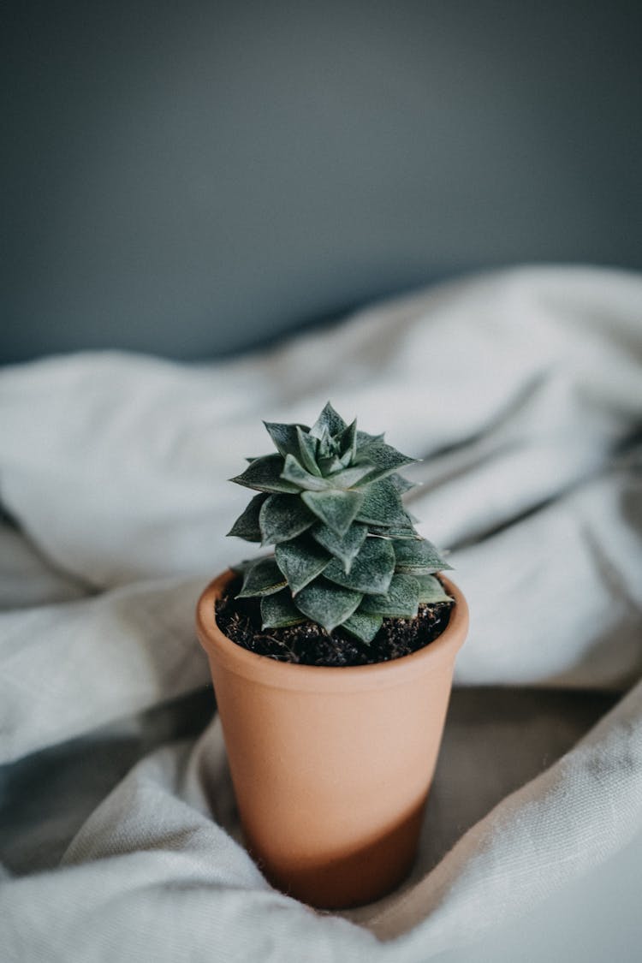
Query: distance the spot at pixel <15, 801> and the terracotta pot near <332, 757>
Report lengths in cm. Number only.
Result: 10.8
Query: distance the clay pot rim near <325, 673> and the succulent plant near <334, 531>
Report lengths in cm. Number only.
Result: 3.2
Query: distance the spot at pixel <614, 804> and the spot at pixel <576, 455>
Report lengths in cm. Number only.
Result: 13.3
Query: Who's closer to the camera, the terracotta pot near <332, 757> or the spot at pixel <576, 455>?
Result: terracotta pot near <332, 757>
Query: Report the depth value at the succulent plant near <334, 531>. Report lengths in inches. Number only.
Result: 8.6
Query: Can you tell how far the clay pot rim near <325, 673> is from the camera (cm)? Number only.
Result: 21.7
